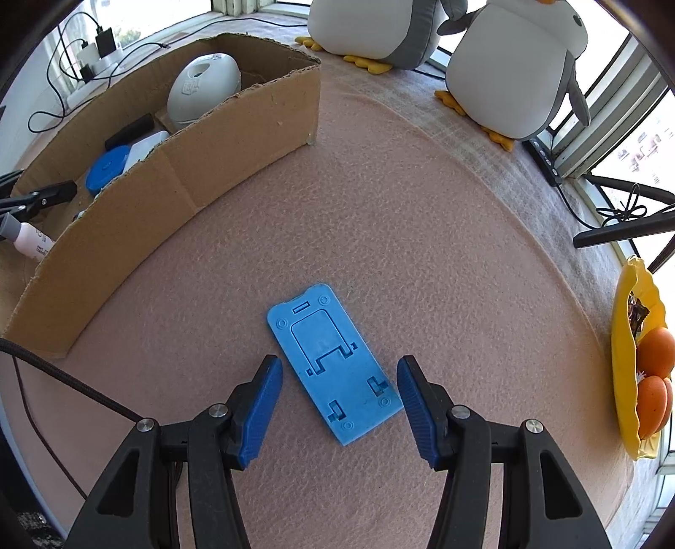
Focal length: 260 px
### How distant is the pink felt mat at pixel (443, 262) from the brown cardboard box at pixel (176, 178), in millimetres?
About 158 mm

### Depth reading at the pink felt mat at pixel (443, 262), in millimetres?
About 151 mm

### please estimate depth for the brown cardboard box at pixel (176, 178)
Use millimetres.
About 102 mm

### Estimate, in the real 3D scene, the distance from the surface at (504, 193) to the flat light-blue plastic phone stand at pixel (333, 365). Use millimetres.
About 202 mm

